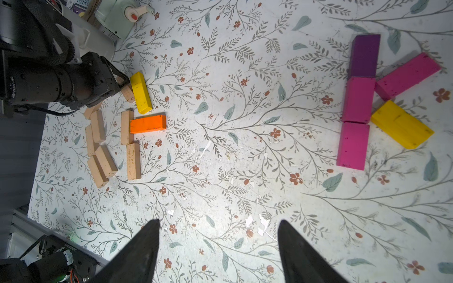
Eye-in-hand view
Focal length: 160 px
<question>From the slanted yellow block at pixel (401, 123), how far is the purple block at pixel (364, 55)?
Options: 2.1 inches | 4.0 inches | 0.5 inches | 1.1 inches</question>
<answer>4.0 inches</answer>
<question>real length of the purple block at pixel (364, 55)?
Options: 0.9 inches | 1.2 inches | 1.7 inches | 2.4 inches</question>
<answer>2.4 inches</answer>
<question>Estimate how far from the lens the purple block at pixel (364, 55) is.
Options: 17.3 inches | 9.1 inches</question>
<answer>9.1 inches</answer>
